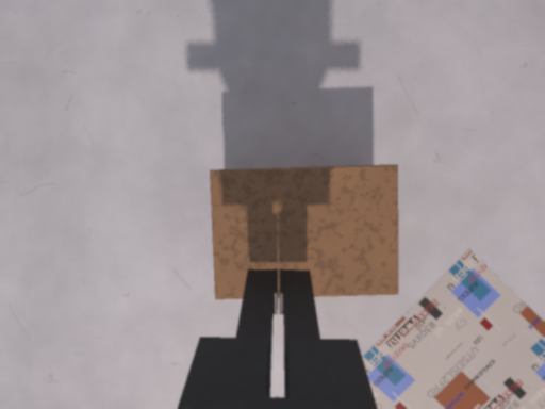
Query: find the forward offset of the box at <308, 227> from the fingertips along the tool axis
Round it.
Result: Around 2cm forward.
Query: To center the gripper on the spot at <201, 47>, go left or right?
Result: Going by the photo, left.
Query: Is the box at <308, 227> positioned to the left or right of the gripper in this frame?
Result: The box at <308, 227>? right.
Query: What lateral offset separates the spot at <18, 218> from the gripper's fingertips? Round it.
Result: 17cm left to line up with the spot at <18, 218>.
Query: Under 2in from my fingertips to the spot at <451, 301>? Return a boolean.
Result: false
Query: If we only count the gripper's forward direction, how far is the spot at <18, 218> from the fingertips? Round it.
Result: 7cm from the fingertips.
